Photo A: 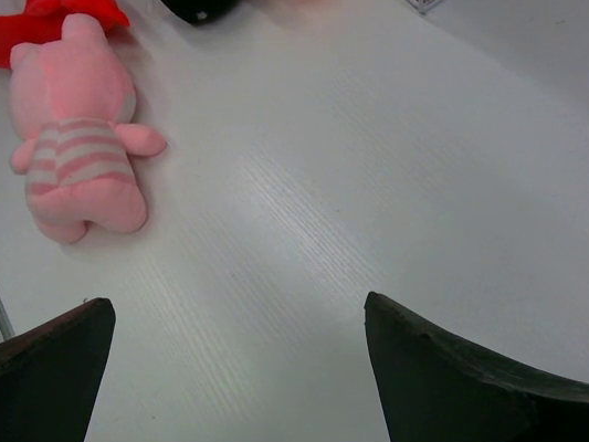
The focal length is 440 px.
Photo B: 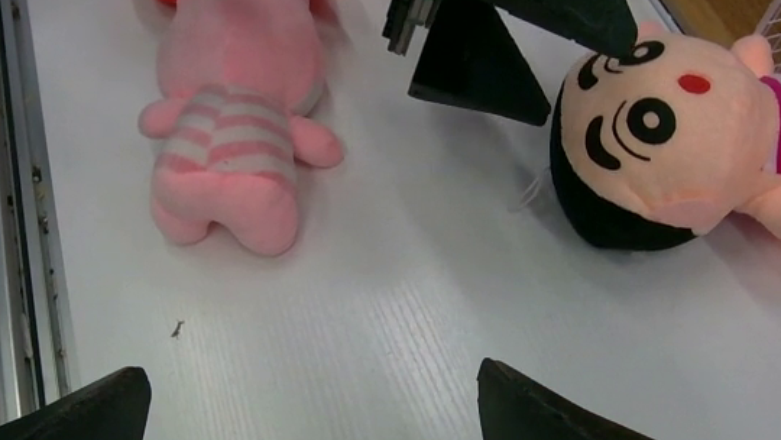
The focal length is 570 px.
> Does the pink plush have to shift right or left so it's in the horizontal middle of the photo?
right
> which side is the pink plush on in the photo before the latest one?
left
